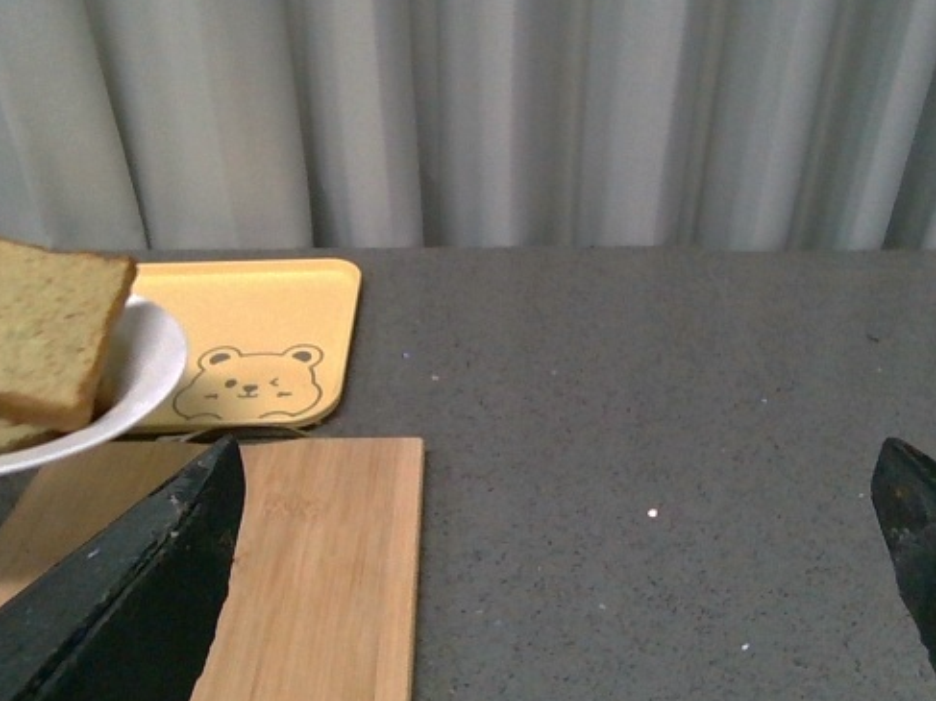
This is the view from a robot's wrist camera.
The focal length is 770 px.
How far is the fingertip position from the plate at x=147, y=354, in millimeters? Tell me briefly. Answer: approx 384 mm
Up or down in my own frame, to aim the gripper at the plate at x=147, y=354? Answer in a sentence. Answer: Move down.
